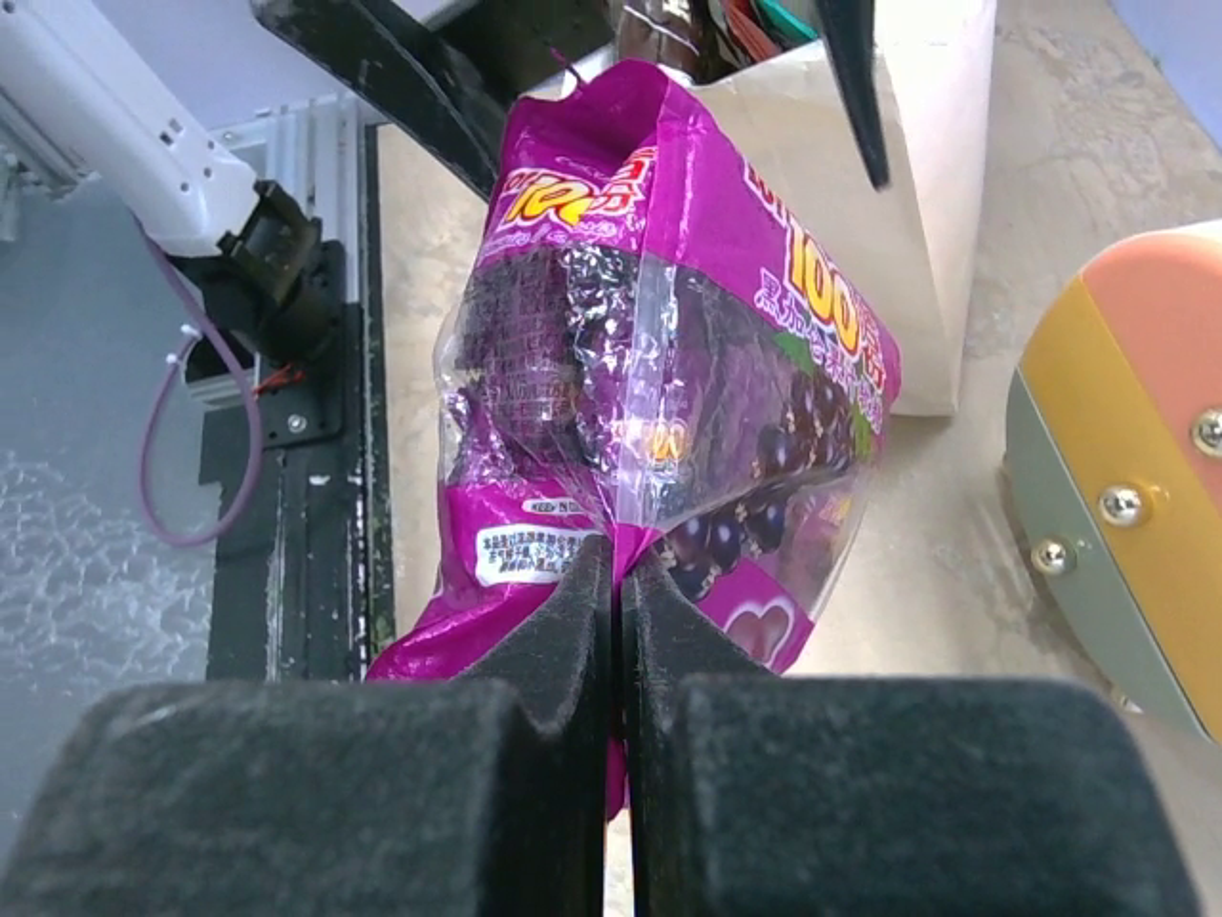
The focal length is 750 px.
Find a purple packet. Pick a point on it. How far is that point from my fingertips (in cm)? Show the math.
Where the fingertips would meet: at (618, 548), depth ≈ 15.0 cm
Purple packet: at (669, 381), depth ≈ 13.3 cm
Forward = object depth − fingertip depth = 13.3 − 15.0 = -1.7 cm
Right of the fingertips ≈ 0.9 cm
Down from the fingertips ≈ -3.1 cm
Straight-line distance = √(forward² + right² + down²) = √((-1.7)² + 0.9² + (-3.1)²) = 3.6 cm
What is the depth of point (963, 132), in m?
0.364
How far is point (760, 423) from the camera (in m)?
0.151
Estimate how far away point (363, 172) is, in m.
0.707
